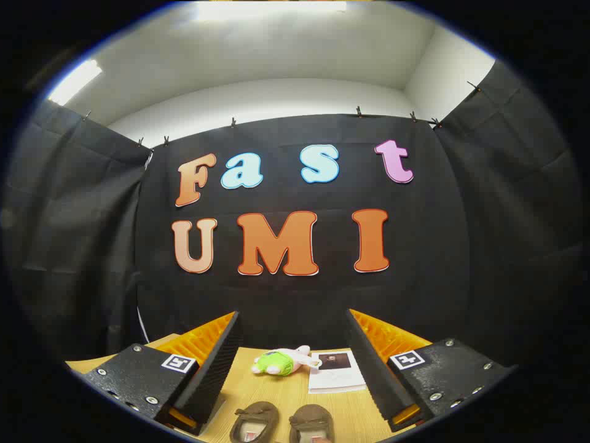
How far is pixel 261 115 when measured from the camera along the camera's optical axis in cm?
133.3

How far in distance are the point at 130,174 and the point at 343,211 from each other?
4.602 ft

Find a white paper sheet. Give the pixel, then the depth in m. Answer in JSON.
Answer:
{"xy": [336, 371], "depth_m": 0.436}

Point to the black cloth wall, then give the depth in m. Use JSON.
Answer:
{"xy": [294, 295], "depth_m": 0.826}

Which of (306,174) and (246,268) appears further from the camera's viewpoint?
(306,174)

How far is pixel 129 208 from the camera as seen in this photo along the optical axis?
97.7 cm

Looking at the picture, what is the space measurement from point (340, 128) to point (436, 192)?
686 millimetres

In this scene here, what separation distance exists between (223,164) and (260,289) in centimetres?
81.0

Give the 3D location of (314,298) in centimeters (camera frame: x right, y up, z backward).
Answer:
(8.5, -37.9, -81.2)

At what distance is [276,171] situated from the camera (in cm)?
101.4

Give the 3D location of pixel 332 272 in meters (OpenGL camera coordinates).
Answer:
(0.161, -0.253, -0.835)

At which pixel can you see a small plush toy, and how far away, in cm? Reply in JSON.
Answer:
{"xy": [283, 360], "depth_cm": 45.6}

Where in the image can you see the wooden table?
(263, 394)

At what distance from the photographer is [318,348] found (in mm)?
740

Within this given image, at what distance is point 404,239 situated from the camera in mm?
835

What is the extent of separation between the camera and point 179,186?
107.7 cm

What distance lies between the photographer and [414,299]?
74.4cm

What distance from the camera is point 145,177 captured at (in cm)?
112.3

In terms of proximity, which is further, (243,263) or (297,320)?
(243,263)

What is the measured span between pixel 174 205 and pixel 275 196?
0.618 metres

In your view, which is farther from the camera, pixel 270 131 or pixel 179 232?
pixel 270 131
